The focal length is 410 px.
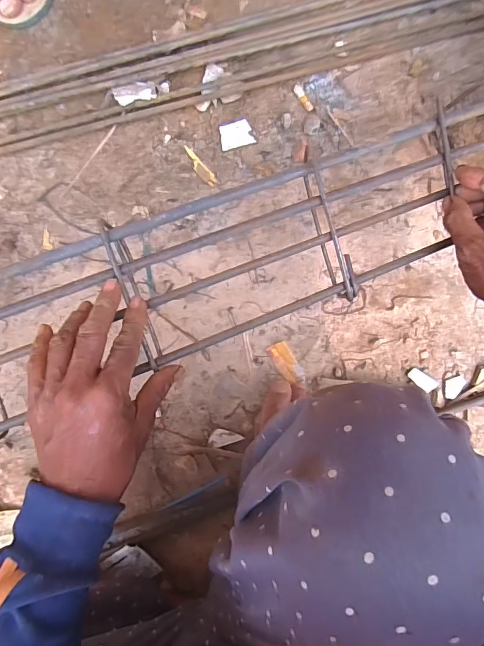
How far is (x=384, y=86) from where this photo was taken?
58.4cm

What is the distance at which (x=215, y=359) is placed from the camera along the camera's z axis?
57.3cm

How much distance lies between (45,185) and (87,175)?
56 millimetres

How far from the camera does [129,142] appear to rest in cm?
55.0

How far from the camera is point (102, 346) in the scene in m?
0.305

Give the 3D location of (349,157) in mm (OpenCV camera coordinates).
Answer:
(97, -149, 368)

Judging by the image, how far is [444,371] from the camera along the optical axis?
61.7 cm

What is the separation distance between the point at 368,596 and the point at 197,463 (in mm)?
434

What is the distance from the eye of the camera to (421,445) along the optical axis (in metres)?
0.174

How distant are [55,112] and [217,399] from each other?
0.432 meters

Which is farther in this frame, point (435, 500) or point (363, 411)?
point (363, 411)

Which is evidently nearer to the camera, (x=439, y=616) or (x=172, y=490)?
(x=439, y=616)

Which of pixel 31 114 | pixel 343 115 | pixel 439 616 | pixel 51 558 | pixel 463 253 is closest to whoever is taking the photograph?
pixel 439 616

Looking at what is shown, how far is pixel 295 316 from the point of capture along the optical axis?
59.4 centimetres

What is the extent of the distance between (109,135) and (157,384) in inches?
14.84

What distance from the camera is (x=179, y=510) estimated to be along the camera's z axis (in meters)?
0.573

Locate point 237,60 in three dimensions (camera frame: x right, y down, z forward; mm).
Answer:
(-6, -362, 562)

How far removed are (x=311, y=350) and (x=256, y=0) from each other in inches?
19.09

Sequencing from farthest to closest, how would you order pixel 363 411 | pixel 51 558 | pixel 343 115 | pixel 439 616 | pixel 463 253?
pixel 343 115 > pixel 463 253 > pixel 51 558 > pixel 363 411 > pixel 439 616

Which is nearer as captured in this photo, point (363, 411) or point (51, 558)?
point (363, 411)

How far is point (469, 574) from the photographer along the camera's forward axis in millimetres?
155

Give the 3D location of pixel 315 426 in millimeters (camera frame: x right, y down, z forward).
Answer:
(35, 50, 196)

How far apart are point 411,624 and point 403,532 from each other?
3.4 centimetres
